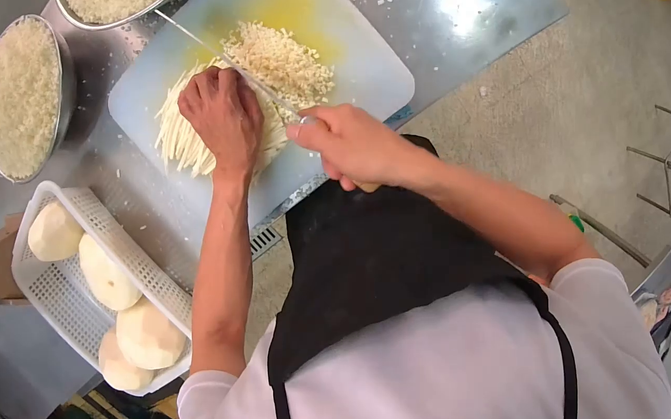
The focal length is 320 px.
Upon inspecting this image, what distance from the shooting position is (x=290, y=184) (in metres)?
0.491

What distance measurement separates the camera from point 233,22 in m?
0.396

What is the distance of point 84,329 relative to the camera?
1.852ft

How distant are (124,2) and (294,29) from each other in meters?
0.255

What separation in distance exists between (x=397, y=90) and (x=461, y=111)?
1.067 m

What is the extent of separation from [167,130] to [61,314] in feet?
1.799

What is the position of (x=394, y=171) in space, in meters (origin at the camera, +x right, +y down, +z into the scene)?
(0.053, -0.034, 0.286)

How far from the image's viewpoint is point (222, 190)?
39.7cm

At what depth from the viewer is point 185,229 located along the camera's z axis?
54.6cm

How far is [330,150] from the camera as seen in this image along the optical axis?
0.969ft

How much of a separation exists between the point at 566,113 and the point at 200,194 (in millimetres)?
1818

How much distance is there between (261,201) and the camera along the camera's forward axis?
0.494 meters

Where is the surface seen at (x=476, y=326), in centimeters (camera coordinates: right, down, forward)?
(9.5, 7.7, 19.1)

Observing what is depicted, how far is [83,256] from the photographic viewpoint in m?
0.461

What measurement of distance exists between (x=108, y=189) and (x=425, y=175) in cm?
57.4

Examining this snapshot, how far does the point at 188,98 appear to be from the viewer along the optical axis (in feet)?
1.211

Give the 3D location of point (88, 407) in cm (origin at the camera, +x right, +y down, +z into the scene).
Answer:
(-352.6, 274.0, 288.8)
